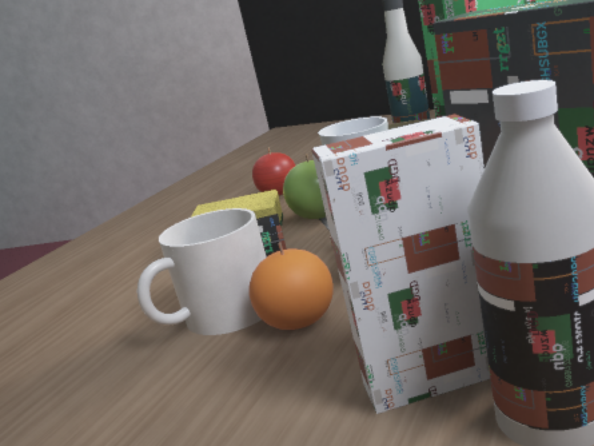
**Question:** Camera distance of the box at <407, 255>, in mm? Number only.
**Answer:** 376

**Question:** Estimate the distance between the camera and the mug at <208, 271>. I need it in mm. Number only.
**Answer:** 547

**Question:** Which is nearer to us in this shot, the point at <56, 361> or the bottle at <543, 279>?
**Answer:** bottle at <543, 279>

